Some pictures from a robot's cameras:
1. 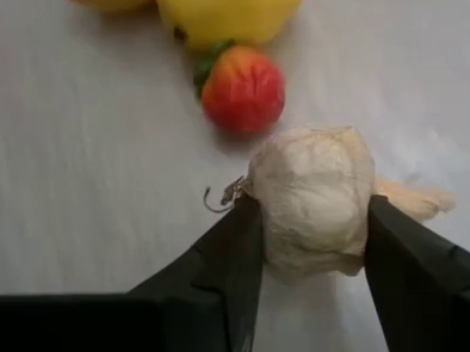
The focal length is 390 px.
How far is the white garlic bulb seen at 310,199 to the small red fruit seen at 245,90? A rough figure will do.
6 cm.

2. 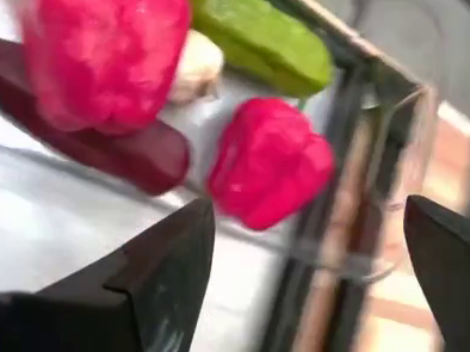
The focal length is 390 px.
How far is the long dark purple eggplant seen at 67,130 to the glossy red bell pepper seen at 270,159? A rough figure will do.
11 cm.

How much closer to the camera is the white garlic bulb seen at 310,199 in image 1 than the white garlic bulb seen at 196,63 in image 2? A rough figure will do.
11 cm.

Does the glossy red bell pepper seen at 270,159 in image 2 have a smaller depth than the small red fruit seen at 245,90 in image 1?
No.

